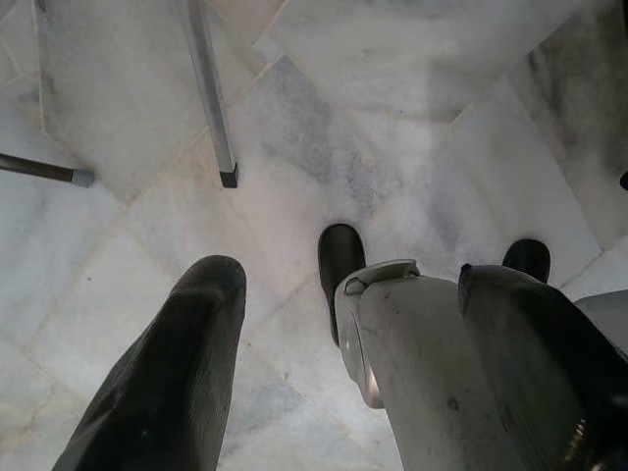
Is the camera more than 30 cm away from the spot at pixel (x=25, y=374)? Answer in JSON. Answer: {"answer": true}
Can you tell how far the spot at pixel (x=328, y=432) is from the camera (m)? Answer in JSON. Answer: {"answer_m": 0.656}
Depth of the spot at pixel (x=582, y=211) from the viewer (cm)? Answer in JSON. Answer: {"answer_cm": 62.1}
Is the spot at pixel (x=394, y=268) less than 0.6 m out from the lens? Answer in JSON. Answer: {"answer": true}
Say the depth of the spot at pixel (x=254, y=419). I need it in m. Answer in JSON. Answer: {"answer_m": 0.654}
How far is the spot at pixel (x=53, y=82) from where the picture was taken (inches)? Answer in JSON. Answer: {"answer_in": 23.6}
